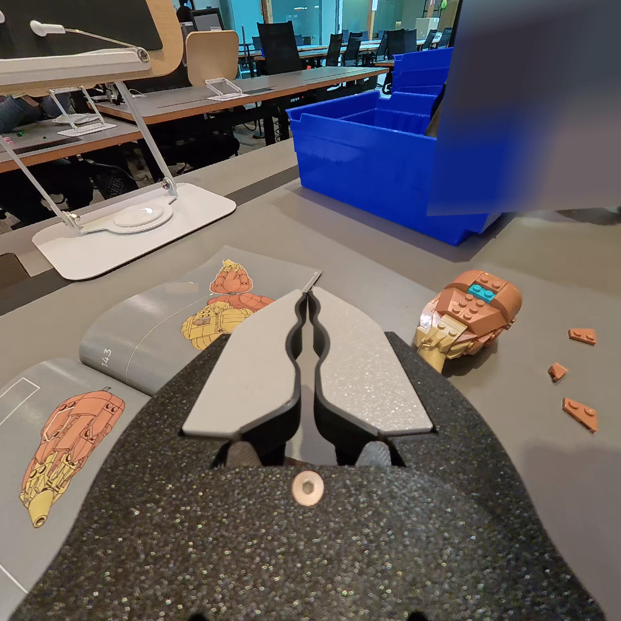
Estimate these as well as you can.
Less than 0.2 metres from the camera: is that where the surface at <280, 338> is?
Yes.

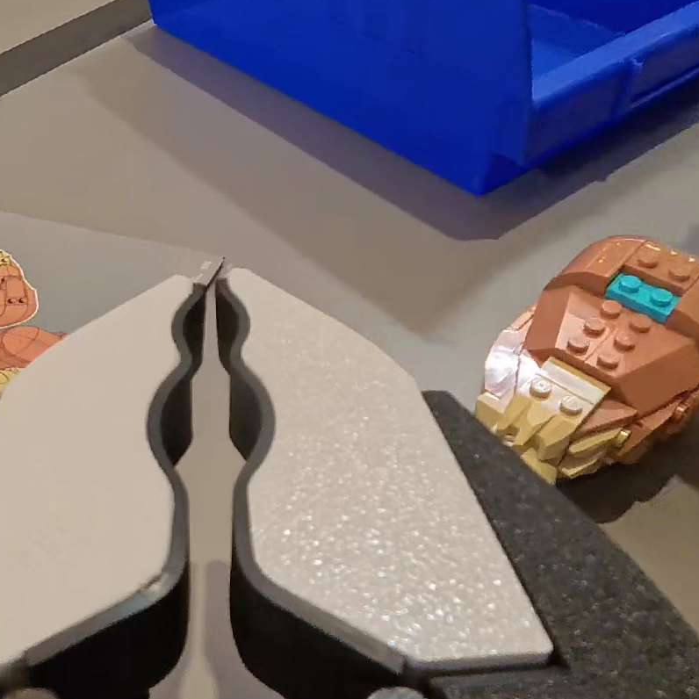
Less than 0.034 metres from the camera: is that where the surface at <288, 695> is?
No.

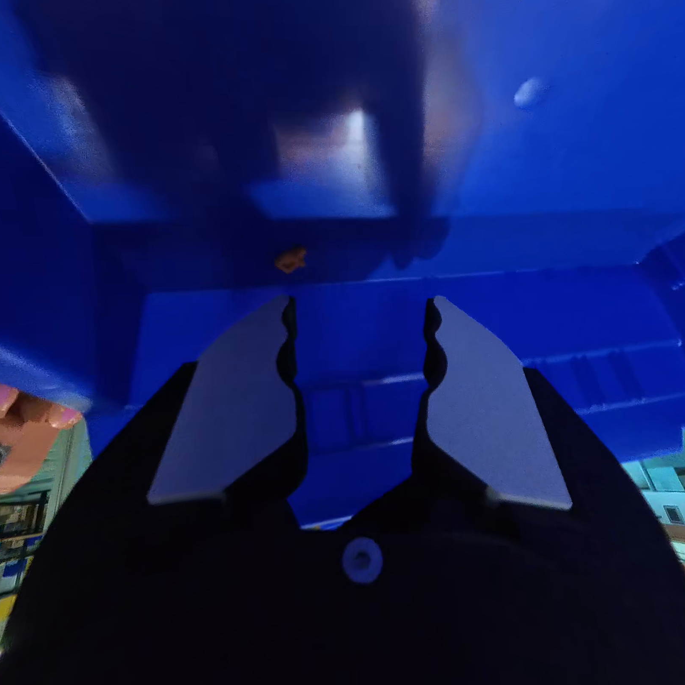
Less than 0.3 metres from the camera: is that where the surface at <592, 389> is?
Yes.

